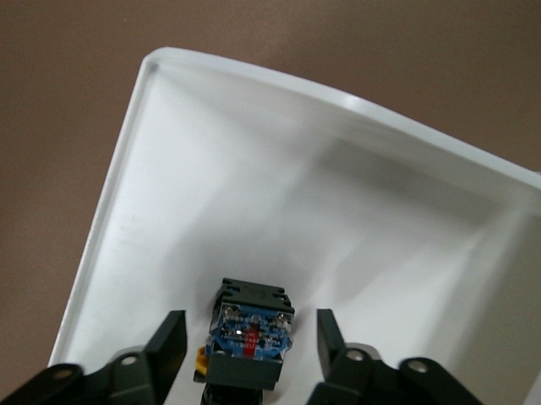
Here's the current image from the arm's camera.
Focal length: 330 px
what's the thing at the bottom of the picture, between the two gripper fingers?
a small black electrical part with a clear, blue-looking middle
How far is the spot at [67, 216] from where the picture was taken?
29 cm.
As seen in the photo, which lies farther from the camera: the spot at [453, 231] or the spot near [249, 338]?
The spot at [453, 231].
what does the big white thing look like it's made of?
smooth white plastic
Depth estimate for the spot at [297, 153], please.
16 cm.
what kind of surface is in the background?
it's a plain brown surface.
